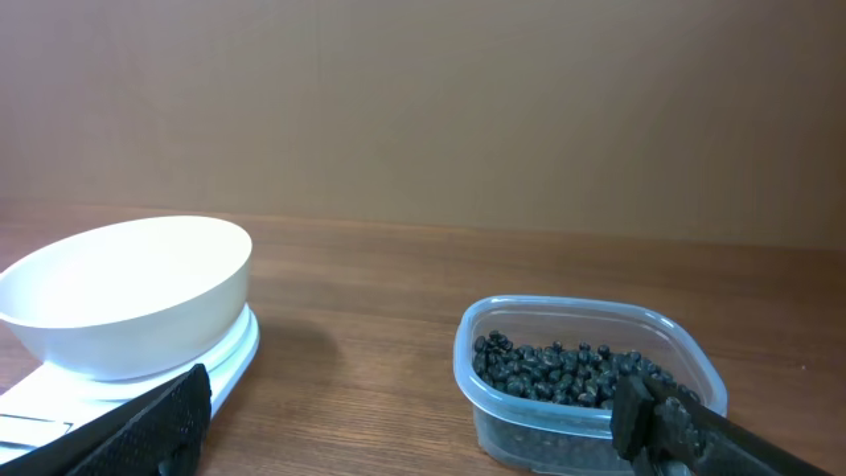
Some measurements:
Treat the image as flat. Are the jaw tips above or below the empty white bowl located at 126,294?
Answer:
Below.
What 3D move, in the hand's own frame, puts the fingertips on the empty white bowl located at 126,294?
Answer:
259 mm left, 130 mm down, 246 mm forward.
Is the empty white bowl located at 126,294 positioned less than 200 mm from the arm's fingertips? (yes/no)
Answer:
No.
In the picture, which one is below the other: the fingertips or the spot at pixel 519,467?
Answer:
The spot at pixel 519,467.
